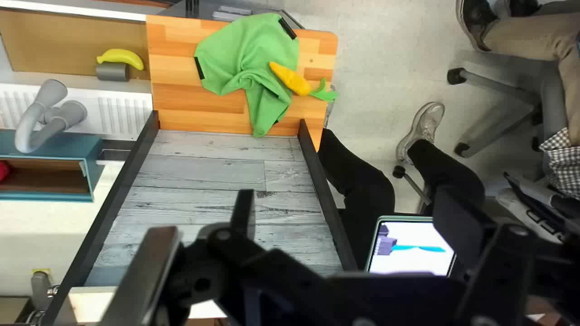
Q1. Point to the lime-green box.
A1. lime-green box not found

Q2. Along the viewing direction, how far away is the whole towel (cm)? Round it.
A2. approx. 65 centimeters

